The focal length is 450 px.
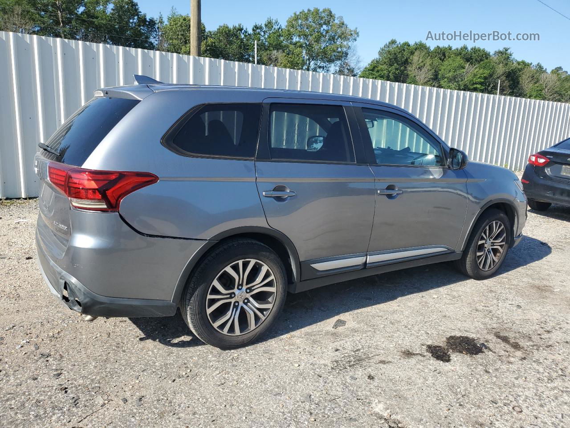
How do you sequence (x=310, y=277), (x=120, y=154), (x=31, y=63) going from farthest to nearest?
(x=31, y=63)
(x=310, y=277)
(x=120, y=154)

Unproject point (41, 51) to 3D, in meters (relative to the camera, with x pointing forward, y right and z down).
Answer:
(7.32, -3.94, -2.62)

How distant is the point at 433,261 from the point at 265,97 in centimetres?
237

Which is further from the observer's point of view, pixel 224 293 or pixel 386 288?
pixel 386 288

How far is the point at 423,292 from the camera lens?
4586mm

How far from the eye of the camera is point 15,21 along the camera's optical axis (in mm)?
48688

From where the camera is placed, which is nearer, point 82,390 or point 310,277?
point 82,390

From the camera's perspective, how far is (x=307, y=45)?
262 feet

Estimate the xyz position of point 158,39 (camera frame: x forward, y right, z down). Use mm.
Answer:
(69188, -19286, -26633)

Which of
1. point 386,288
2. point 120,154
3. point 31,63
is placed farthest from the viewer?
point 31,63

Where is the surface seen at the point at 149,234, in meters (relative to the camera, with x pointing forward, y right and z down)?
(2.77, -0.83, 0.13)

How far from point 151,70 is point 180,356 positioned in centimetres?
640

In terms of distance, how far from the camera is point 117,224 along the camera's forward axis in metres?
2.68

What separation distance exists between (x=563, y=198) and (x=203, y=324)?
23.1 ft

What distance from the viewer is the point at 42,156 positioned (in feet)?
10.7

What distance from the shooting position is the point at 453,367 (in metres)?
3.20

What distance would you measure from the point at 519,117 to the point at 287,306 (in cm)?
1401

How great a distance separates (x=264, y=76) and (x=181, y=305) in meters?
7.33

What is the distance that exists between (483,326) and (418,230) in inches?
38.7

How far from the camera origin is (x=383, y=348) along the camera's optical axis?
11.2 ft

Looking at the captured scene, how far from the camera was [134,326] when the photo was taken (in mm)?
3625

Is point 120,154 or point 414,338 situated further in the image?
point 414,338

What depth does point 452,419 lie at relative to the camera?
8.66ft
